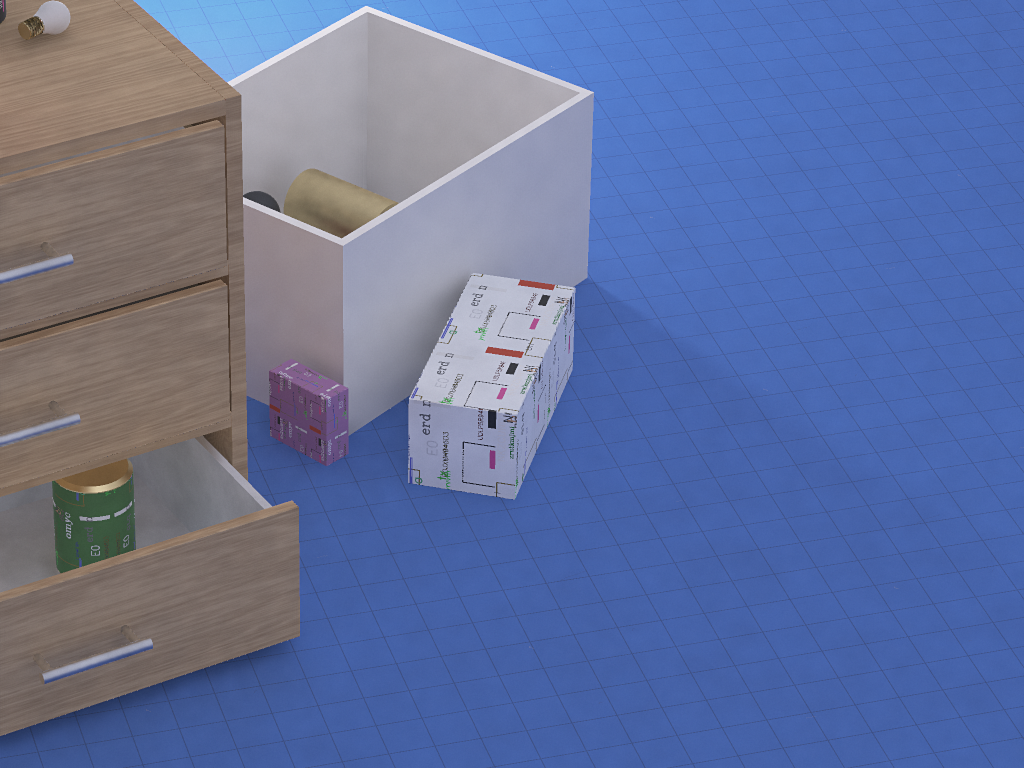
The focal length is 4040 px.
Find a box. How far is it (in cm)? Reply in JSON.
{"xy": [491, 386], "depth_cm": 387.2}
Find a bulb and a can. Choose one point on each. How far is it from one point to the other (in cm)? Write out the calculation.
Bulb: pixel (46, 20), depth: about 357.9 cm
Can: pixel (94, 515), depth: about 367.1 cm
Offset across the image: about 44.2 cm
Depth offset = 367.1 - 357.9 = 9.2 cm
Straight-line distance = sqrt(offset across the image^2 + depth offset^2) = sqrt(44.2^2 + 9.2^2) = 45.1 cm
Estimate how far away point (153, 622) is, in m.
3.56
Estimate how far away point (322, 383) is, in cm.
390.9
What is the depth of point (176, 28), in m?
4.69
